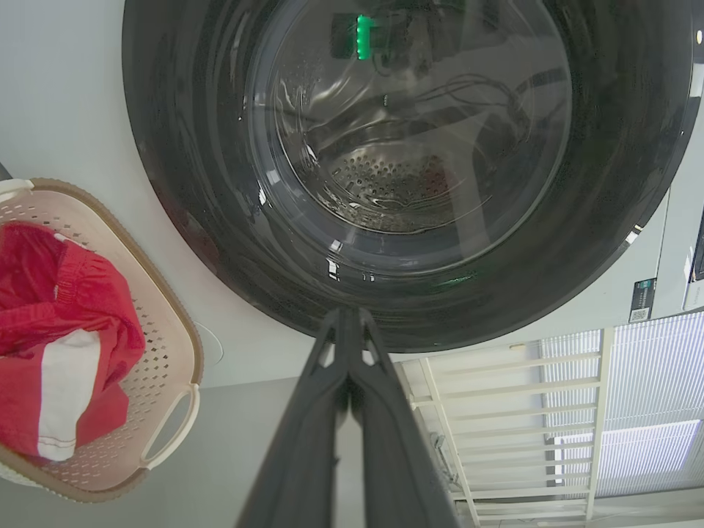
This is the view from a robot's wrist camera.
Tell me the distance between the spot at pixel (x=34, y=132) and the spot at pixel (x=626, y=232).
1: 62cm
2: 16cm
3: 25cm
4: 39cm
=> 1
If I'm looking through this camera, how far away is the spot at pixel (x=168, y=303)?
1: 46cm
2: 67cm
=> 1
Where along the depth axis is the spot at pixel (x=34, y=132), counting from the camera?
1: 24cm
2: 38cm
=> 2
Estimate the true distance between the spot at pixel (x=273, y=240) and the spot at pixel (x=168, y=303).
1: 18cm
2: 34cm
=> 1
Say the depth of the spot at pixel (x=15, y=268).
1: 24cm
2: 36cm
=> 2
Compare the depth of the spot at pixel (x=61, y=222) and the spot at pixel (x=626, y=232); which is closer to the camera?
1: the spot at pixel (x=61, y=222)
2: the spot at pixel (x=626, y=232)
=> 2
What depth would a depth sensor at the camera report for the spot at pixel (x=6, y=62)?
1: 34cm
2: 22cm
=> 1
If I'm looking through this camera, how far away is the spot at pixel (x=273, y=240)?
1: 40cm
2: 70cm
3: 124cm
4: 22cm
=> 1
